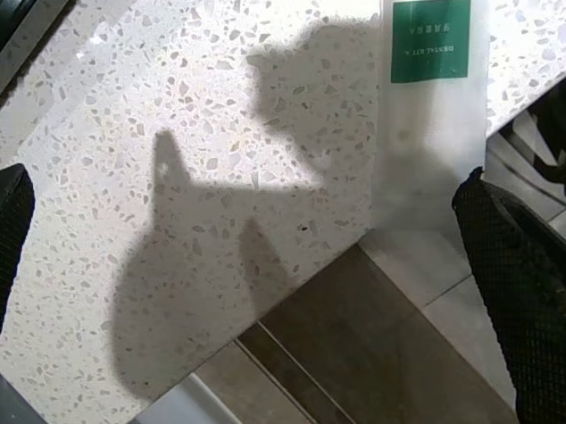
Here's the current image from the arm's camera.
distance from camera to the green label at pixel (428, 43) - 0.21 m
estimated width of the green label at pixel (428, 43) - 0.03 m
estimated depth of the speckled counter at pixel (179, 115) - 0.25 m
